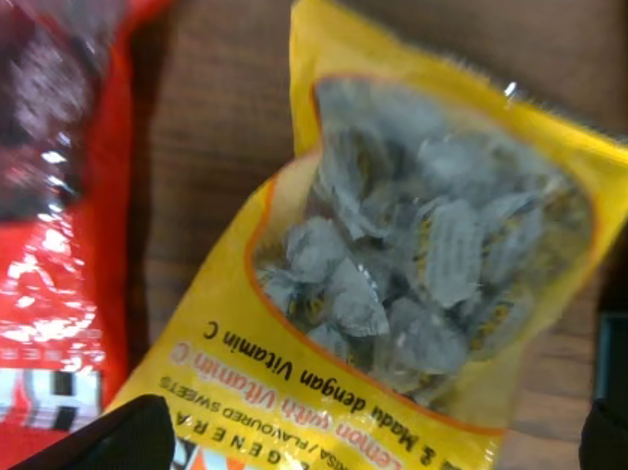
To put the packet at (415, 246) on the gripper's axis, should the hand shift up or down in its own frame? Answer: It's up in the gripper's frame.
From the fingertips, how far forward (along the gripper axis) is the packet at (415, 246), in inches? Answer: 1.4 in from the fingertips.
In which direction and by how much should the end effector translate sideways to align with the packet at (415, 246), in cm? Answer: Roughly 1.1 cm to the right.
